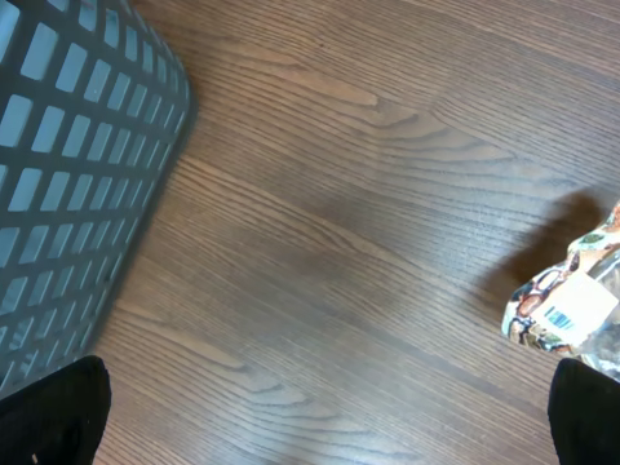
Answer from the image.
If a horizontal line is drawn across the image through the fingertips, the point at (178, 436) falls below it.
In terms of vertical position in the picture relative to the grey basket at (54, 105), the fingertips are further down.
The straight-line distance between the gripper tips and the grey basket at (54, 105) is 235 mm.
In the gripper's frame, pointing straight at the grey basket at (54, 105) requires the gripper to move up.
